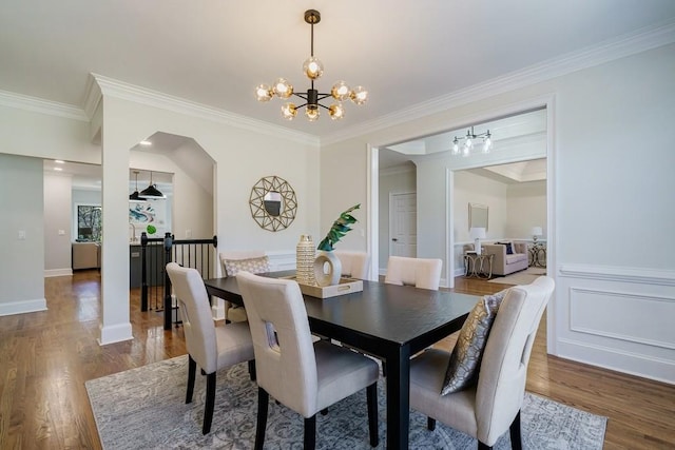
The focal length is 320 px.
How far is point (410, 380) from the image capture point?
57.5 inches

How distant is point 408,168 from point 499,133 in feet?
7.12

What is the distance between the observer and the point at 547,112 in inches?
114

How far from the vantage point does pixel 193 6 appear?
6.82ft

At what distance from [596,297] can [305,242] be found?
243 centimetres

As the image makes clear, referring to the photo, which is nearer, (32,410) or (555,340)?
(32,410)

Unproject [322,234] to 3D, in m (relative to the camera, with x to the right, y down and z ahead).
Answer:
(-0.24, 0.15, 5.00)

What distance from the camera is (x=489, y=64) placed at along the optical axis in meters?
2.84

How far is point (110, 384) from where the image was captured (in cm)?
236

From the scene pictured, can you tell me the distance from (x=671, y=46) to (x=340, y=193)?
3.50 m

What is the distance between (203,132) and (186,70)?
42.0 inches

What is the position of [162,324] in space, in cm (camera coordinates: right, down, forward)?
(-207, 117, 382)

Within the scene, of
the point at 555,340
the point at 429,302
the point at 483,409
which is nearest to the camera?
the point at 483,409

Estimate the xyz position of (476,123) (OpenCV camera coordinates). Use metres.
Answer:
(1.45, -1.06, 3.38)

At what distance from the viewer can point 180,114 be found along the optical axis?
12.1 ft

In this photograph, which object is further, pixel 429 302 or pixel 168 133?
pixel 168 133

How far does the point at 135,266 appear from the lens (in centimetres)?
598

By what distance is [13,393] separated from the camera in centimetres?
221

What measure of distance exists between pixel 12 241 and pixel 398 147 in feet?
19.4

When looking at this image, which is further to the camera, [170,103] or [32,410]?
[170,103]

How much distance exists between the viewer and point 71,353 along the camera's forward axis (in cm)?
294

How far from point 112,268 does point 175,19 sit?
238 centimetres

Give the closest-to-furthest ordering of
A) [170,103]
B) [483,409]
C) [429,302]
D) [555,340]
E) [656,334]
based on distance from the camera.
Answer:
[483,409] → [429,302] → [656,334] → [555,340] → [170,103]
